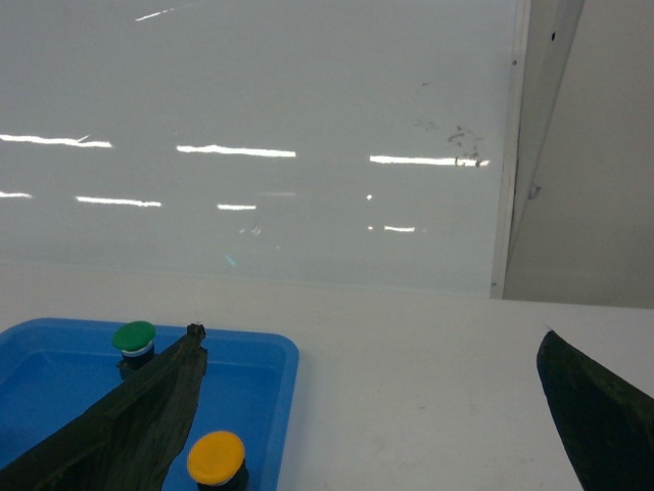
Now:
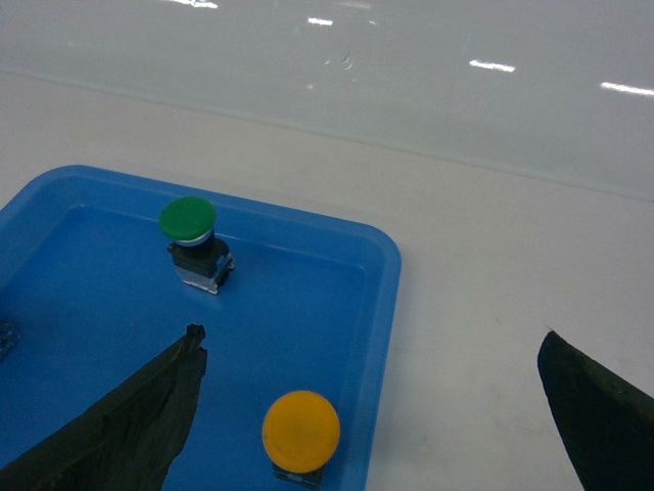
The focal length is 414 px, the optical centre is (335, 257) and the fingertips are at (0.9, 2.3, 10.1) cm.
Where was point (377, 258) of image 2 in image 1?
[281, 356]
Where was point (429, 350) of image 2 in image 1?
[326, 419]
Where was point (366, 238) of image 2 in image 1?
[272, 343]
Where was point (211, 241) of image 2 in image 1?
[151, 352]
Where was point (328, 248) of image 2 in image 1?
[244, 355]
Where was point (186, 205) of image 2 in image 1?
[133, 326]
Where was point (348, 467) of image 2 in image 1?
out of view
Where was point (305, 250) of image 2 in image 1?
[226, 360]
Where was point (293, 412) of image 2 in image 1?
[210, 444]
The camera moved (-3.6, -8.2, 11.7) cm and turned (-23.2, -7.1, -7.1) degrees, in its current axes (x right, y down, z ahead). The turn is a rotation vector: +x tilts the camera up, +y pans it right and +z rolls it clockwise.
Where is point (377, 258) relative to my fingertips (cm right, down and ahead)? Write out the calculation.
Same point in image 1: (281, 356)
Lens distortion: small
Without the rotation = (281, 356) rotated by (23.2, 7.1, 7.1) degrees = (332, 182)
Disparity in y = 182 - 258 = -76 px
Pixels from centre = 182 - 257 = -75 px
Depth = (focal length * move down - pixels from centre * move ahead) / disparity = (414 * (-8.2) - (-75) * 11.7) / (-76) = (-3394.8 - (-877.5)) / (-76) = -2517.3 / (-76) = 33.1 cm
Right of the camera = (x - centre x) * depth / focal length = (377 - 335) * 33.1 / 414 = 3.4 cm
Down from the camera = (y - centre y) * depth / focal length = (258 - 257) * 33.1 / 414 = 0.1 cm
Offset = (right, down, depth) - fingertips = (3.4, 0.1, 33.1) - (0.9, 2.3, 10.1) = (2.5, -2.2, 23.0) cm
Between the fingers? no
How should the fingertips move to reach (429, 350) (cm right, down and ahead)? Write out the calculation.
Same point in image 1: (326, 419)
Lens distortion: small
Without the rotation = (326, 419) rotated by (23.2, 7.1, 7.1) degrees = (368, 245)
Disparity in y = 245 - 350 = -105 px
Pixels from centre = 245 - 257 = -12 px
Depth = (focal length * move down - pixels from centre * move ahead) / disparity = (414 * (-8.2) - (-12) * 11.7) / (-105) = (-3394.8 - (-140.4)) / (-105) = -3254.4 / (-105) = 31.0 cm
Right of the camera = (x - centre x) * depth / focal length = (429 - 335) * 31.0 / 414 = 7.0 cm
Down from the camera = (y - centre y) * depth / focal length = (350 - 257) * 31.0 / 414 = 7.0 cm
Offset = (right, down, depth) - fingertips = (7.0, 7.0, 31.0) - (0.9, 2.3, 10.1) = (6.1, 4.7, 20.9) cm
Between the fingers? no
